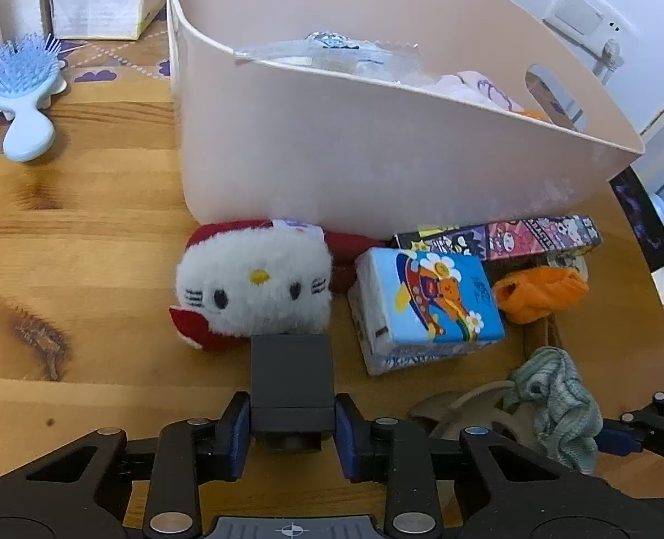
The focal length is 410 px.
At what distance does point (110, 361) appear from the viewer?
159 mm

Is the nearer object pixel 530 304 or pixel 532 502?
pixel 532 502

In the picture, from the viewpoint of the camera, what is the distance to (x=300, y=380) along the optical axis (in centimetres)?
13.3

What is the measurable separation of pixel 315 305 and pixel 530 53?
29.2cm

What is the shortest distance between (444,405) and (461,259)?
0.071 meters

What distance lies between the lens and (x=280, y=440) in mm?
126

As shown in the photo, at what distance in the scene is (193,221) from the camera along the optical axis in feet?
0.678

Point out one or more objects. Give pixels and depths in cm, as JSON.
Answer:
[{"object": "white plush cat", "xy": [252, 289], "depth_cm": 15.2}, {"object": "bin", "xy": [351, 165], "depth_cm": 15.0}, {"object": "small black box", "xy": [293, 378], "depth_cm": 13.2}]

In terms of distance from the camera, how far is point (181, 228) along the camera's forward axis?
202 mm

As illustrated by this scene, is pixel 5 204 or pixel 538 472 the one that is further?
pixel 5 204

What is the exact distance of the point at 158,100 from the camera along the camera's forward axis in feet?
0.798

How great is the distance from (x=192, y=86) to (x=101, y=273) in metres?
0.105

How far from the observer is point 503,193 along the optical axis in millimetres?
197

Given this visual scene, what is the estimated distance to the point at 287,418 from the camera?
12.3 cm

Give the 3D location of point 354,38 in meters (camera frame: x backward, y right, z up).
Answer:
(-0.292, 0.021, 0.183)

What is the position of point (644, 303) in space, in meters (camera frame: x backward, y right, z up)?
(-0.319, 0.307, -0.023)

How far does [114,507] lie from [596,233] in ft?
0.991
